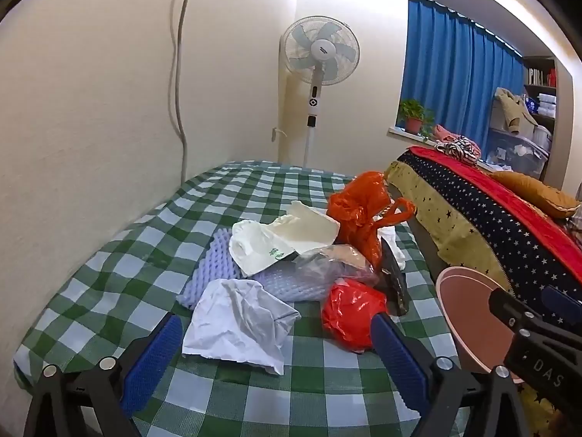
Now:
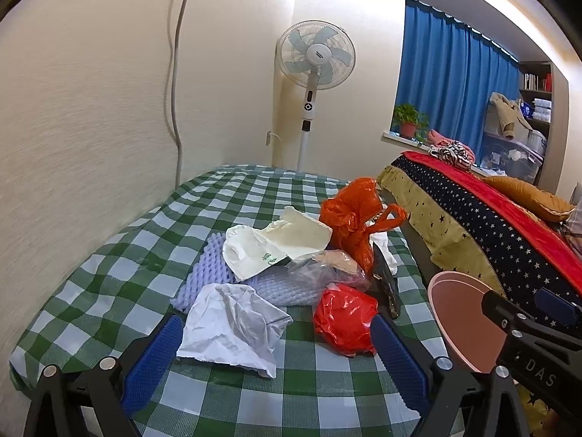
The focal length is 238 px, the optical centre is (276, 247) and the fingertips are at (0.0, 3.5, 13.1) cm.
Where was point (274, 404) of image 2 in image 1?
[282, 402]
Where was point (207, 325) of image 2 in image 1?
[213, 322]
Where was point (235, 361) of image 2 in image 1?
[242, 358]
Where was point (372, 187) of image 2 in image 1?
[380, 181]
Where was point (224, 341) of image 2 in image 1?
[231, 338]
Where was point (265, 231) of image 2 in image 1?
[272, 226]
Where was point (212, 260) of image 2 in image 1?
[218, 256]
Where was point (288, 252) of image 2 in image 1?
[295, 247]
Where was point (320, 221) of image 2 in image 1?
[328, 215]
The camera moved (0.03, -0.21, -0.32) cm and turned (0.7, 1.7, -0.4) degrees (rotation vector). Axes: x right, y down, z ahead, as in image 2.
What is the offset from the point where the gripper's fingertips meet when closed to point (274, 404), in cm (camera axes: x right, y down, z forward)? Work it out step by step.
In image 1: (282, 402)
Lens distortion: too large to triangulate
Depth ≈ 15.6 cm
Right of the camera ≈ -0.2 cm
Down from the camera ≈ 12.2 cm
From the fingertips = (right, down, depth) - fingertips = (-0.2, 12.2, 15.6) - (0.0, 3.5, 13.1) = (-0.2, 8.7, 2.5) cm
If I closed now, would that point be between the fingertips? no
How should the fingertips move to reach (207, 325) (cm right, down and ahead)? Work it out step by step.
In image 1: (213, 322)
Lens distortion: small
With the camera's turn undone = (213, 322) rotated by (-0.7, -1.7, 0.4) degrees = (205, 325)
Parallax in x = 205 - 207 = -2 px, too small to triangulate
Depth ≈ 18.5 cm
Right of the camera ≈ -5.8 cm
Down from the camera ≈ 6.5 cm
From the fingertips = (right, down, depth) - fingertips = (-5.8, 6.5, 18.5) - (0.0, 3.5, 13.1) = (-5.8, 3.0, 5.4) cm
If I closed now, would that point be between the fingertips? no
